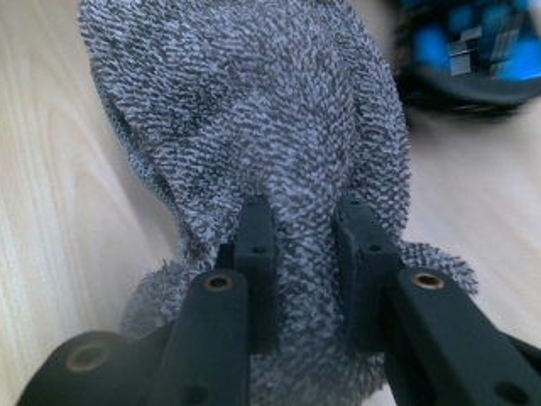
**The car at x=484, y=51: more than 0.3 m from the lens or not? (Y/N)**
N.

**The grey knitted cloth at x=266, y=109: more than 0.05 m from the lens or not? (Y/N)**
Y.

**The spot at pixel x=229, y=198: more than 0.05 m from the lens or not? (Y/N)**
Y.

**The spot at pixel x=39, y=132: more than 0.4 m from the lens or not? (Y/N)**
N.

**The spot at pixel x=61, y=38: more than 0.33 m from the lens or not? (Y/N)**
N.

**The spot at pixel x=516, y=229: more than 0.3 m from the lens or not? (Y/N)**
N.

